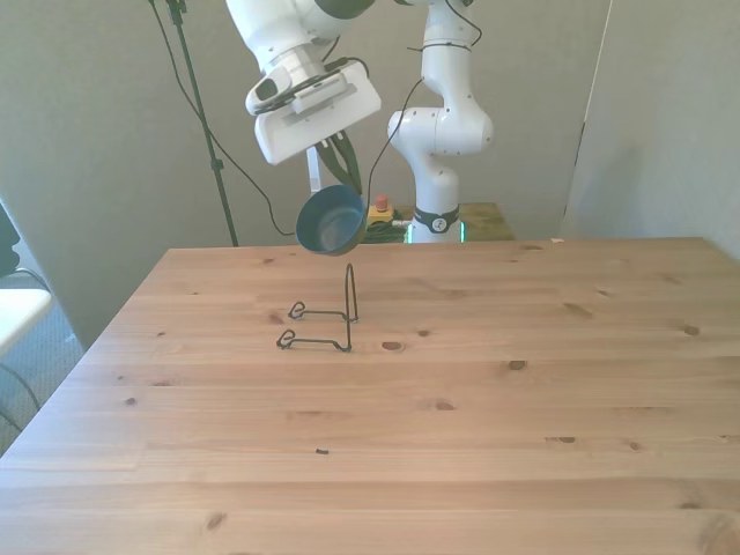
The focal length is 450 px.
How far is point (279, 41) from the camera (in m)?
0.634
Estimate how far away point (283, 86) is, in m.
0.644
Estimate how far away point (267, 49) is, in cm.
63.8
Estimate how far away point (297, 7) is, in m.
0.661
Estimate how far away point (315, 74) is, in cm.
65.3
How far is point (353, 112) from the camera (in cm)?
69.7
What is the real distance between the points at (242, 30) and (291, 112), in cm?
12.7
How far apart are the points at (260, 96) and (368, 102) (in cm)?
16.4
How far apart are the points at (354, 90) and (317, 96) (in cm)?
5.8
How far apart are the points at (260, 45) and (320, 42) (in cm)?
11.2
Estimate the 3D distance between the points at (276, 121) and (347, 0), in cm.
18.9
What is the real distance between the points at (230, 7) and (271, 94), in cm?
13.0
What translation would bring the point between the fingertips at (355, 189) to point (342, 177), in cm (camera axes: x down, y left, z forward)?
-1.4, 1.9, -1.9
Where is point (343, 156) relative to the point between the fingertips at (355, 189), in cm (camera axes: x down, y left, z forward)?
-4.6, 1.7, -2.2
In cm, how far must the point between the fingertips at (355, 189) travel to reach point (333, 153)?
6.6
